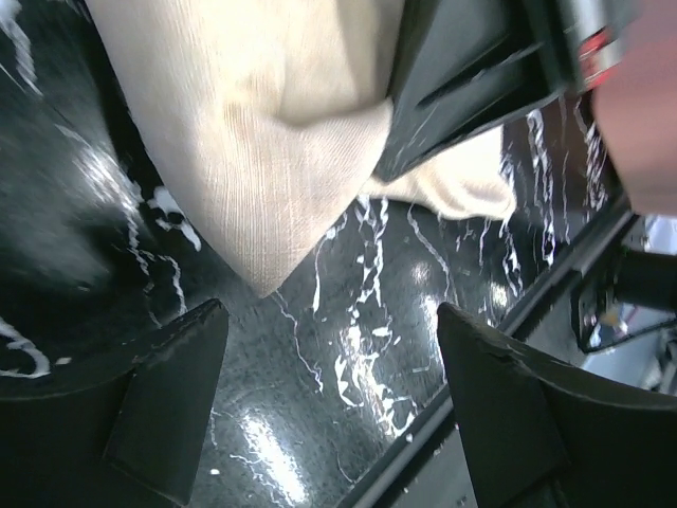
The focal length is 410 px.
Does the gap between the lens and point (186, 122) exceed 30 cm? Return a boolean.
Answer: false
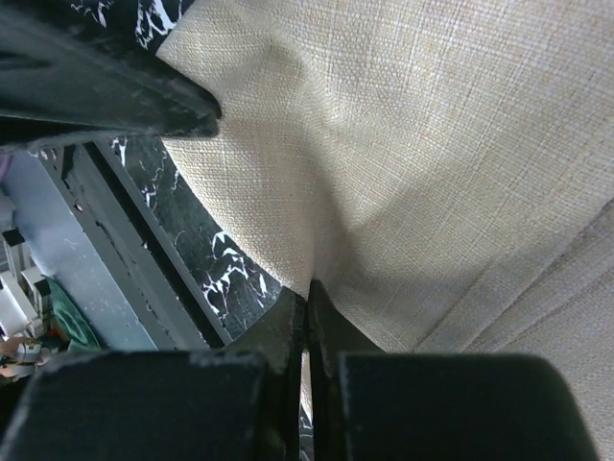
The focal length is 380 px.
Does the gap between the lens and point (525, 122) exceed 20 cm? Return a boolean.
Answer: false
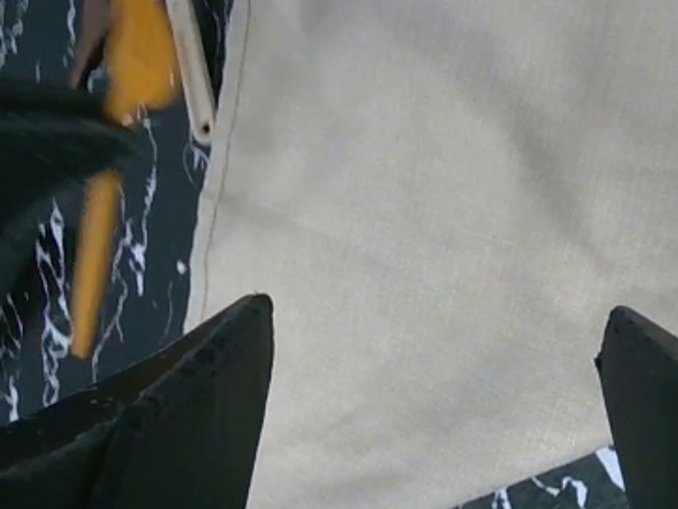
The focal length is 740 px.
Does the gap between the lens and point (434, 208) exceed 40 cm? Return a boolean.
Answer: false
